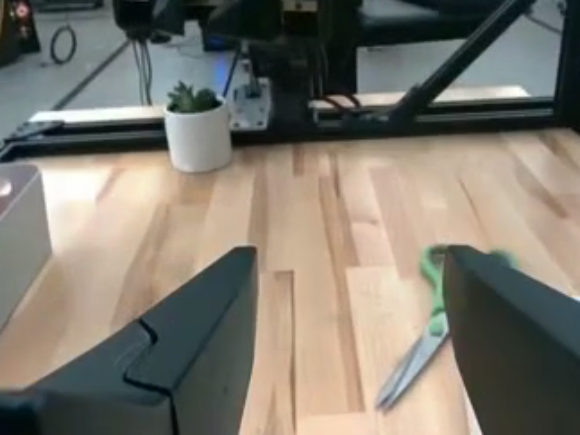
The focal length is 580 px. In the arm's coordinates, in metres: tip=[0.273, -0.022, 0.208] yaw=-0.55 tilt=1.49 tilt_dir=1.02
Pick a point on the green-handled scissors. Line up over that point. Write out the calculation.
Green-handled scissors: at (428, 342)
Going straight down, the gripper lands: below the image
Error right in the image ≈ 0.065 m
Error up in the image ≈ 0.221 m
Image right, in the arm's axes = (cos(yaw), sin(yaw)) = (cos(-0.55), sin(-0.55)) = (0.853, -0.523)
Image up, in the arm's axes = (-sin(yaw), cos(yaw)) = (0.523, 0.853)
Move = error right · image right + error up · image up = 0.065 · (0.853, -0.523) + 0.221 · (0.523, 0.853) = (0.171, 0.155) m
Goal = tip + move = (0.273, -0.022) + (0.171, 0.155) = (0.444, 0.133) m
Length of the move = √(0.171² + 0.155²) = 0.231 m
Lined up to begin with (within 0.02 m)? 0.231 ≥ 0.02, so no
